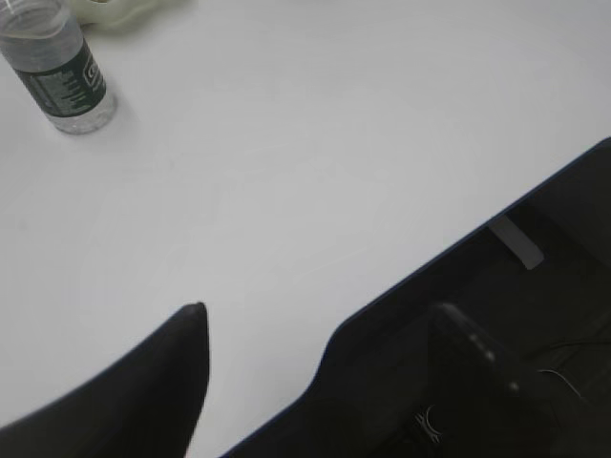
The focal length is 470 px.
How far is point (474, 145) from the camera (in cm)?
42.0
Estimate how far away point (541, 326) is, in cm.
102.5
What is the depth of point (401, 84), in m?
0.458
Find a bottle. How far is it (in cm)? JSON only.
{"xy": [43, 45], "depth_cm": 34.3}
